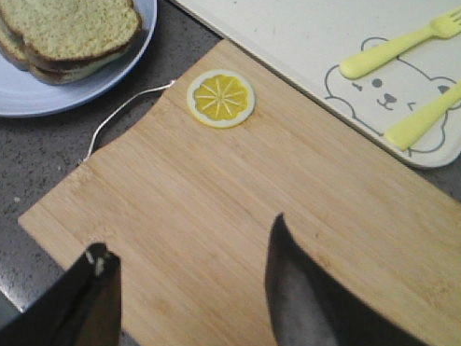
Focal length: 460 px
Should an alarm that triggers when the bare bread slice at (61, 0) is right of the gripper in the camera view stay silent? yes
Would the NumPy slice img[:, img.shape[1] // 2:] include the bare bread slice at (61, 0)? no
